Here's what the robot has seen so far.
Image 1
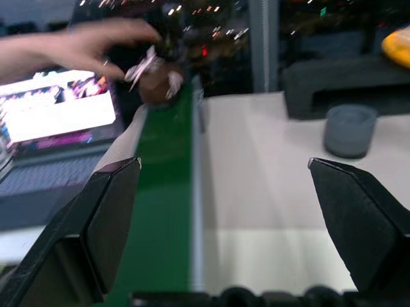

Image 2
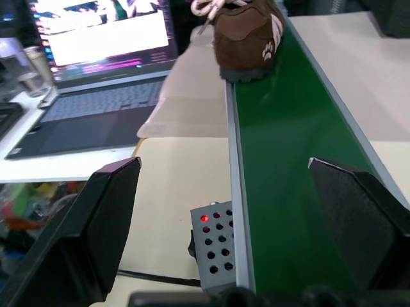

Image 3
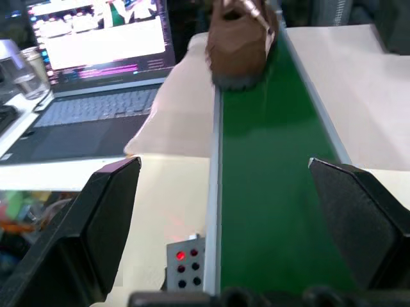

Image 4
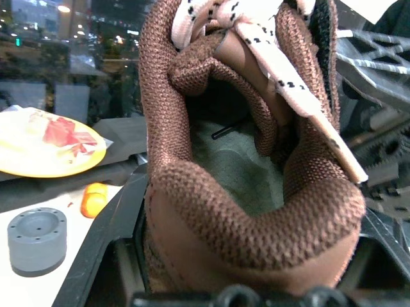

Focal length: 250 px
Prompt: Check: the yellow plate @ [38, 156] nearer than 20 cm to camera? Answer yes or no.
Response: No.

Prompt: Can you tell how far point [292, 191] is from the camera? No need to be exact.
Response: 6 cm from the camera.

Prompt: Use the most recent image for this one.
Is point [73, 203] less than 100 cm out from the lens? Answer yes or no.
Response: Yes.

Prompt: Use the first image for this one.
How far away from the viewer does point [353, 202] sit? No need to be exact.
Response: It's 8 cm away.

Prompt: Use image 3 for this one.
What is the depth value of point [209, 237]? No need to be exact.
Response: Approximately 14 cm.

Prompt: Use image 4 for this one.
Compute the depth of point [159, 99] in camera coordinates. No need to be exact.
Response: That's 6 cm.

